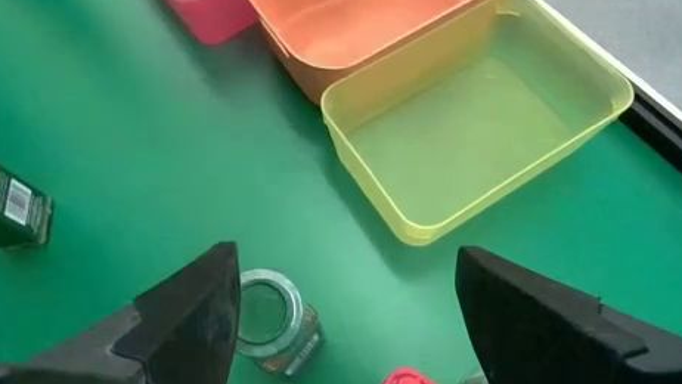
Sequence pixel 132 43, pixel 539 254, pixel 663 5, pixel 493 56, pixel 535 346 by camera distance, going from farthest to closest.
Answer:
pixel 663 5 > pixel 132 43 > pixel 493 56 > pixel 539 254 > pixel 535 346

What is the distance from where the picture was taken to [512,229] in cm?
36.5

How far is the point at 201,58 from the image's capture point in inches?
17.37

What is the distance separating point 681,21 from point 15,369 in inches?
72.50

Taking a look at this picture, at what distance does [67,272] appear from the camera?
1.181 feet

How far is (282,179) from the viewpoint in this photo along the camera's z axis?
0.388 metres

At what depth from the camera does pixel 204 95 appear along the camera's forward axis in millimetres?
424

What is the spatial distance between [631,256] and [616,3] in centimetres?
147.2

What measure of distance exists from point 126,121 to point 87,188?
6.8 cm

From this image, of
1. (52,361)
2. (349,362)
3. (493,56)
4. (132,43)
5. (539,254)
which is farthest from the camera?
(132,43)

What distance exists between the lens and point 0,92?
43.3 centimetres

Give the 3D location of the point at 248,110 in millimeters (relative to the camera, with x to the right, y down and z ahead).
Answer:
(-81, -72, 416)

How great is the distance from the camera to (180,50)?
446 mm

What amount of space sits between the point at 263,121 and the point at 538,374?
0.355m

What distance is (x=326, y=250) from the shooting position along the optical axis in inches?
14.27

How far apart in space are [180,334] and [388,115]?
350 mm

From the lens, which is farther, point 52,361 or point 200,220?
point 200,220

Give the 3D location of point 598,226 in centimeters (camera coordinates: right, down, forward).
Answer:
(18.6, 2.5, 36.4)

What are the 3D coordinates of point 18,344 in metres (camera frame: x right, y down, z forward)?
(-0.237, 0.112, 0.339)

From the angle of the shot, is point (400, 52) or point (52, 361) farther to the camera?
point (400, 52)

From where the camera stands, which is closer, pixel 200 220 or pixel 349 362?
pixel 349 362

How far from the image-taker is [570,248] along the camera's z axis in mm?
357

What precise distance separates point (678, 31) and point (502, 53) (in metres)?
1.393
